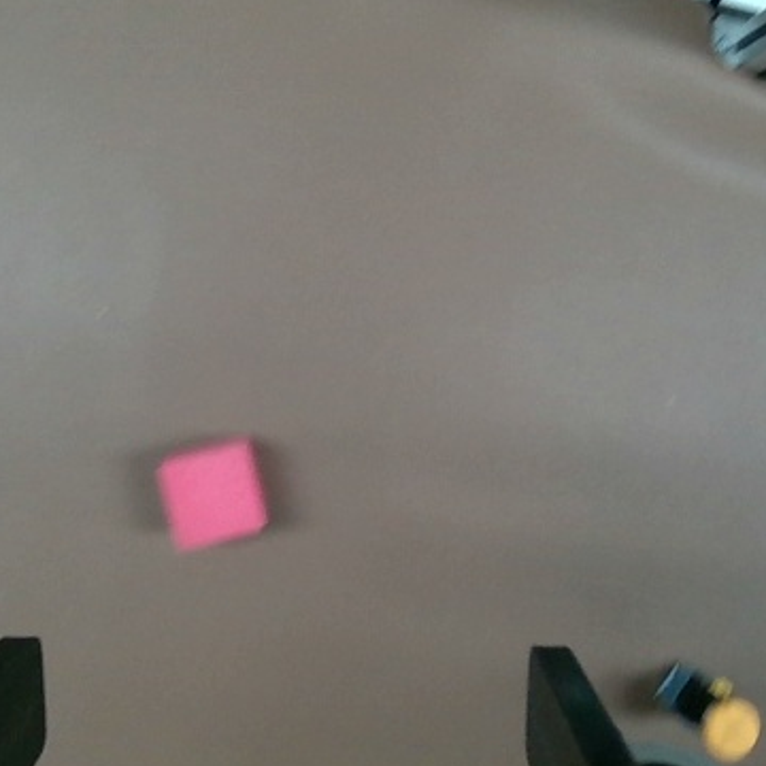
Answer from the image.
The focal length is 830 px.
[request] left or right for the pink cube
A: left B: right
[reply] A
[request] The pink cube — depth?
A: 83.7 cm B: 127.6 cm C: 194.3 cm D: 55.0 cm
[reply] D
